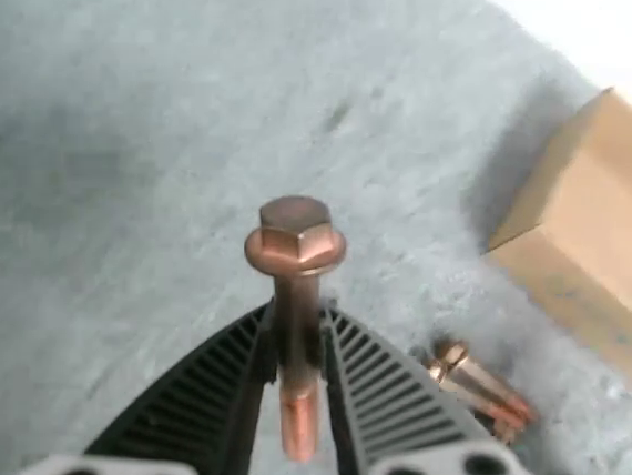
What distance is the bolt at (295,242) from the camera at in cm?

About 10.1 cm.

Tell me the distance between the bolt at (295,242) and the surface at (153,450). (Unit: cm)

About 4.5 cm.

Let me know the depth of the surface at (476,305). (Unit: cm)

About 31.0 cm.

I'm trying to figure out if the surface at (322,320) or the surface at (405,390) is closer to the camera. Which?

The surface at (405,390).

